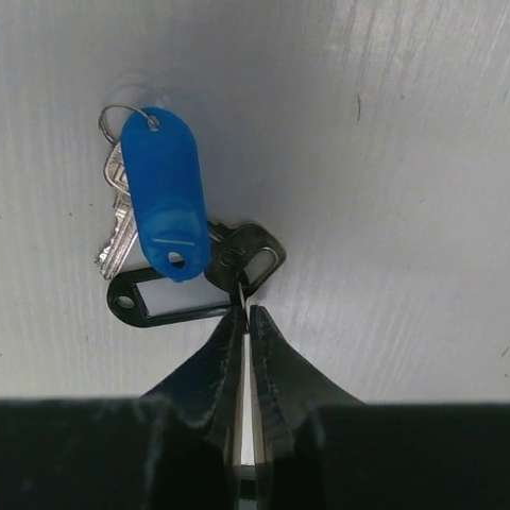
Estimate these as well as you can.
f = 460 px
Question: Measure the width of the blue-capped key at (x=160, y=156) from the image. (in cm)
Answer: The blue-capped key at (x=160, y=156): about 2 centimeters.

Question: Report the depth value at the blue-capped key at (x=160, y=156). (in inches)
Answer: The camera is 5 inches from the blue-capped key at (x=160, y=156).

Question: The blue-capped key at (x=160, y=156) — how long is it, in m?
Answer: Roughly 0.05 meters.

